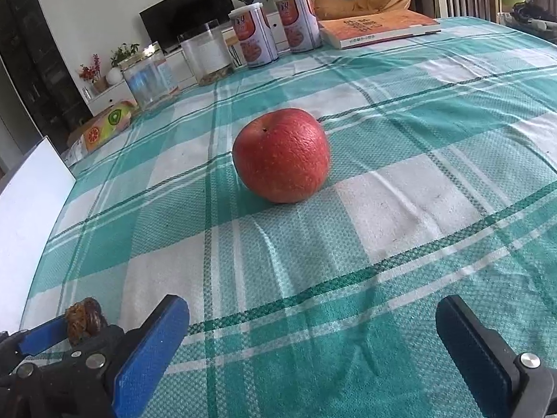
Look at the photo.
<question>Measured side to side, is the apple larger than 16 cm?
A) No
B) Yes</question>
<answer>A) No</answer>
<question>Depth estimate for the apple, please.
A) 28.9 cm
B) 17.2 cm
C) 81.3 cm
D) 48.5 cm</question>
<answer>B) 17.2 cm</answer>
